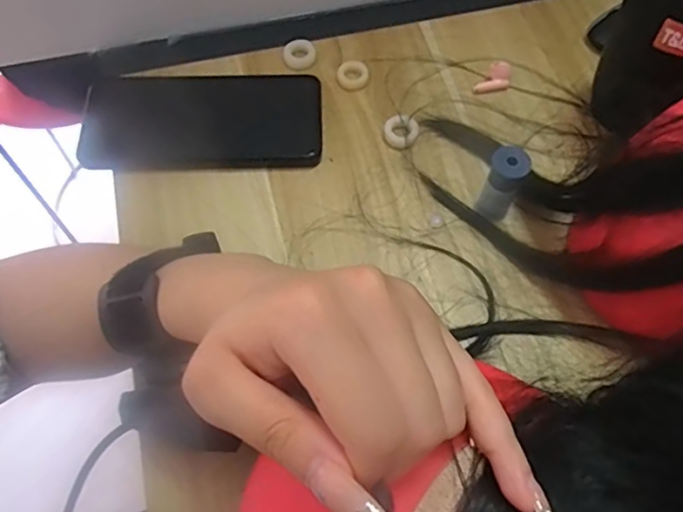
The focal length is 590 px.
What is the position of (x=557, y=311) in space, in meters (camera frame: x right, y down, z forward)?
(0.127, 0.032, 0.346)

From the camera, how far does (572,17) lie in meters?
0.458

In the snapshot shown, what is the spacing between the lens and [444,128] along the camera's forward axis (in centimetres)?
40.8

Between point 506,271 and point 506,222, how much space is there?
3.4 centimetres

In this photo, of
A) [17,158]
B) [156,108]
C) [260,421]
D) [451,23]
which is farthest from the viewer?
[17,158]

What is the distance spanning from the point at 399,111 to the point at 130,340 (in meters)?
0.240

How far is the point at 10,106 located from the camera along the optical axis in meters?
0.837

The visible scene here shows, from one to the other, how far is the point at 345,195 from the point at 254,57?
14.0 centimetres

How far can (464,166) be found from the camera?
0.395 metres

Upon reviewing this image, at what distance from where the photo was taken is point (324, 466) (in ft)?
0.559

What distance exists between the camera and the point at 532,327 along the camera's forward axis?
1.126 ft

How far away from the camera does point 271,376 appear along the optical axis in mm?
192

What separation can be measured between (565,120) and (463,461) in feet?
0.963

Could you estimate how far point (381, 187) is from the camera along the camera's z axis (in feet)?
1.266

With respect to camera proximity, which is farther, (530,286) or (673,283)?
(530,286)

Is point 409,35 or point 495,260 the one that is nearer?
point 495,260

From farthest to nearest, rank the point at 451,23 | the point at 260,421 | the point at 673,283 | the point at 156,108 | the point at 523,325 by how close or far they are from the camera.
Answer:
1. the point at 451,23
2. the point at 156,108
3. the point at 523,325
4. the point at 673,283
5. the point at 260,421

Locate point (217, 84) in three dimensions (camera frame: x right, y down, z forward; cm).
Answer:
(-8.8, -12.1, 41.9)

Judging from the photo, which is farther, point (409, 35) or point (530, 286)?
point (409, 35)

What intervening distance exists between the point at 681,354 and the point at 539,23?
281 millimetres

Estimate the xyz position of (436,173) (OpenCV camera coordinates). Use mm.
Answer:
(63, -55, 392)

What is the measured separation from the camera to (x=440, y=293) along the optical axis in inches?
13.92

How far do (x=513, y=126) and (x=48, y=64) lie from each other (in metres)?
0.345
